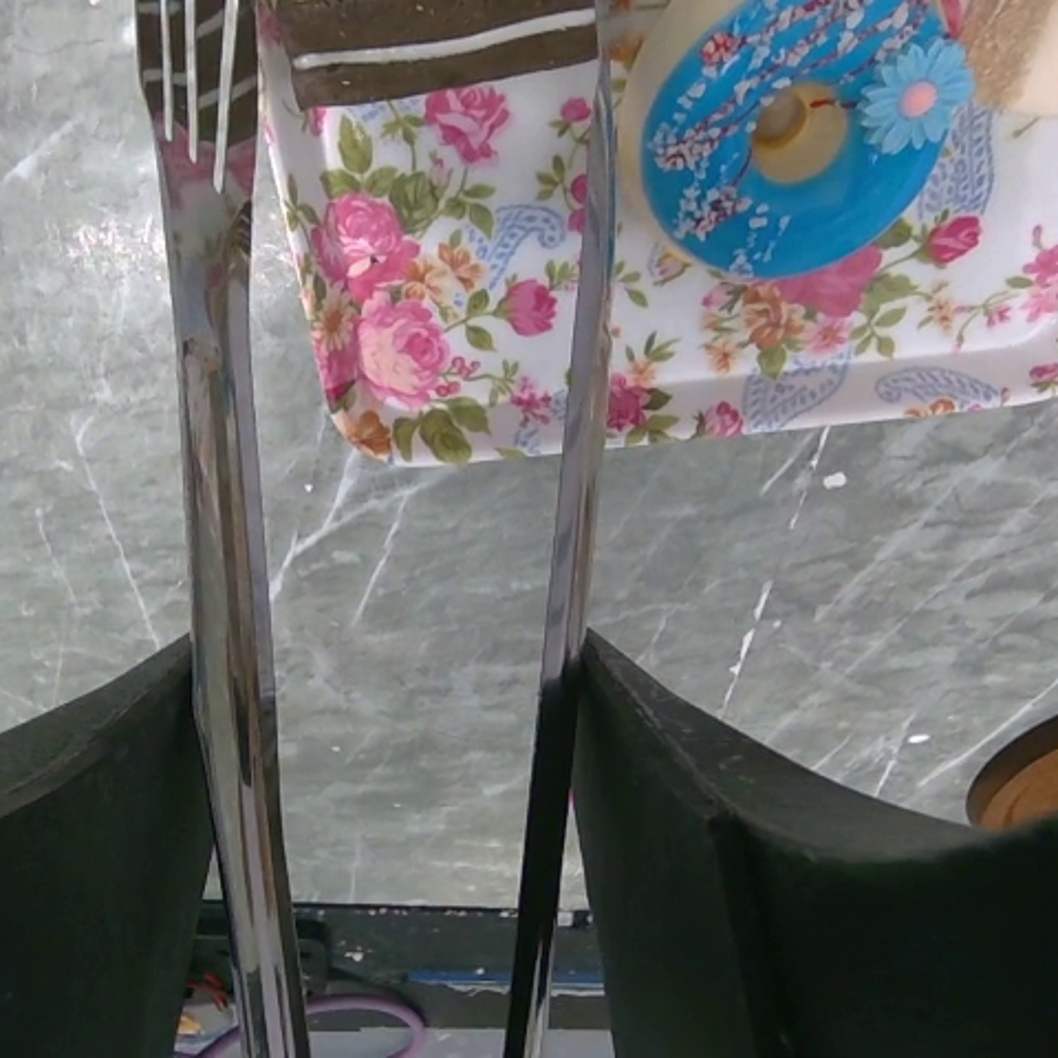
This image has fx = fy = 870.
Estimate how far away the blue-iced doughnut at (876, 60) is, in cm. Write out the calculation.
Actual size ≈ 6.2 cm
Opposite edges: (627, 138), (944, 138)
Size in the image = 944 - 627 = 317 px
Distance from the camera = focal length · actual size / size in the image = 870 · 6.2 / 317 = 17.0 cm
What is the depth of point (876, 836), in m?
0.060
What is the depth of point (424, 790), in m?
0.363
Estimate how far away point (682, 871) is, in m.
0.077
